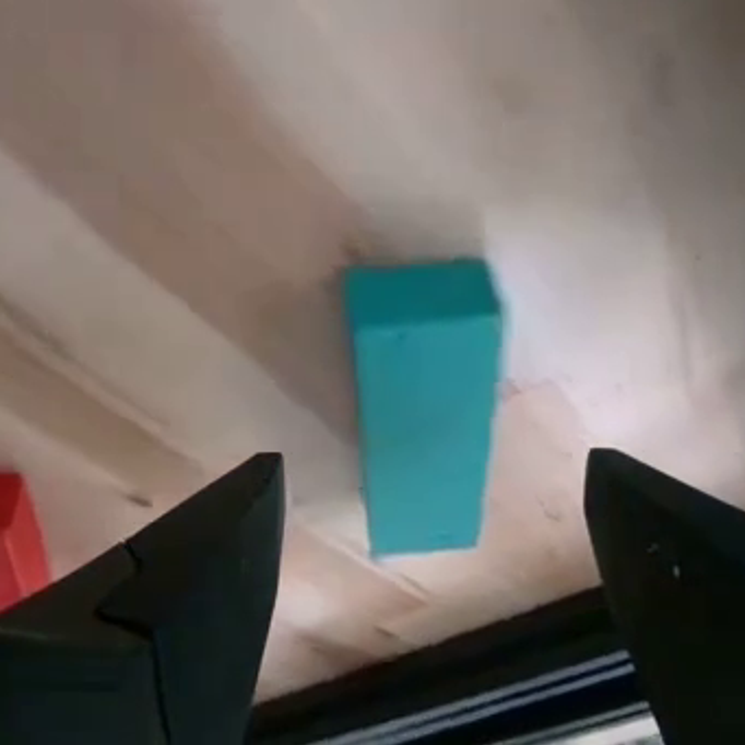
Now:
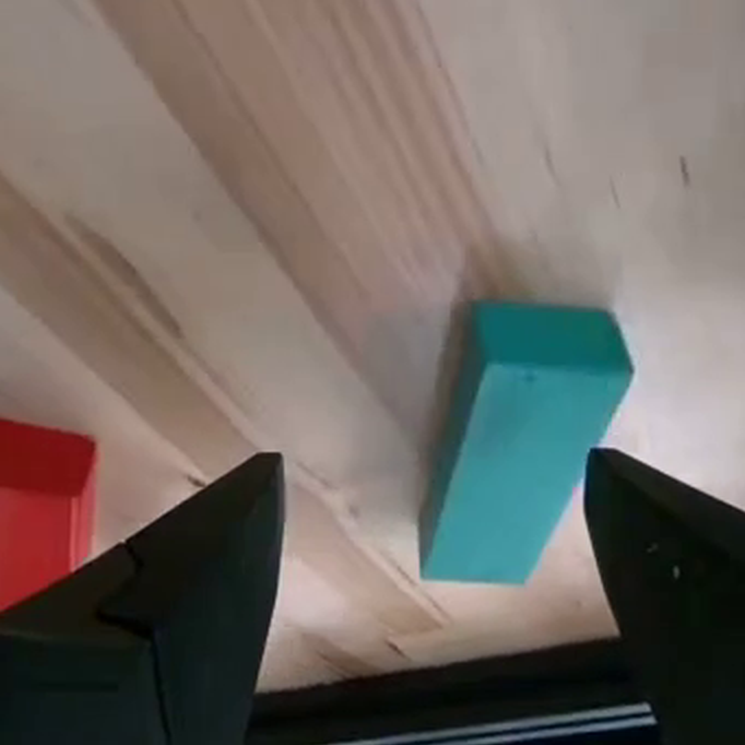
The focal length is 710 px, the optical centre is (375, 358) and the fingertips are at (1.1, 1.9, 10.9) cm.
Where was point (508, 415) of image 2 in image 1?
[395, 377]
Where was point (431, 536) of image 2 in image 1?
[369, 511]
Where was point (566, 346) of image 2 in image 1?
[440, 298]
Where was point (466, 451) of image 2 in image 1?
[370, 420]
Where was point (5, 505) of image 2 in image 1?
out of view
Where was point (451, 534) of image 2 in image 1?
[387, 505]
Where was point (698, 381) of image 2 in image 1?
[595, 310]
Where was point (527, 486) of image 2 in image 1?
[444, 442]
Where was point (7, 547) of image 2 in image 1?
out of view
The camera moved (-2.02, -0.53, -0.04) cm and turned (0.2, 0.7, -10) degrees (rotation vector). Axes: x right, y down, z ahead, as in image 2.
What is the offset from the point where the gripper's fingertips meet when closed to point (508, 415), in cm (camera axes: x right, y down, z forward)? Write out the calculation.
Match in image 1: (395, 377)
Lens distortion: small
With the camera's turn undone = (395, 377) rotated by (-0.2, -0.7, 10) degrees = (383, 382)
Parallax in x = 383 − 508 = -125 px
Pixels from centre = 383 − 375 = 8 px
Depth = (focal length × move right − pixels from centre × move ahead) / parallax = (710 × (-2.02) − 8 × (-0.04)) / (-125) = (-1434.2 − (-0.32)) / (-125) = -1433.88 / (-125) = 11.5 cm
Right of the camera = (x − centre x) × depth / focal length = (508 − 375) × 11.5 / 710 = 2.2 cm
Down from the camera = (y − centre y) × depth / focal length = (415 − 358) × 11.5 / 710 = 0.9 cm
From the fingertips = (right, down, depth) − fingertips = (2.2, 0.9, 11.5) − (1.1, 1.9, 10.9) = (1.1, -1.0, 0.6) cm
Between the fingers? maybe
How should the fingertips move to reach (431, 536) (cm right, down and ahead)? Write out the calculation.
Match in image 1: (369, 511)
Lens distortion: small
With the camera's turn undone = (369, 511) rotated by (-0.2, -0.7, 10) degrees = (334, 510)
Parallax in x = 334 − 431 = -97 px
Pixels from centre = 334 − 375 = -41 px
Depth = (focal length × move right − pixels from centre × move ahead) / parallax = (710 × (-2.02) − (-41) × (-0.04)) / (-97) = (-1434.2 − 1.64) / (-97) = -1435.84 / (-97) = 14.8 cm
Right of the camera = (x − centre x) × depth / focal length = (431 − 375) × 14.8 / 710 = 1.2 cm
Down from the camera = (y − centre y) × depth / focal length = (536 − 358) × 14.8 / 710 = 3.7 cm
From the fingertips = (right, down, depth) − fingertips = (1.2, 3.7, 14.8) − (1.1, 1.9, 10.9) = (0.1, 1.8, 3.9) cm
Between the fingers? no
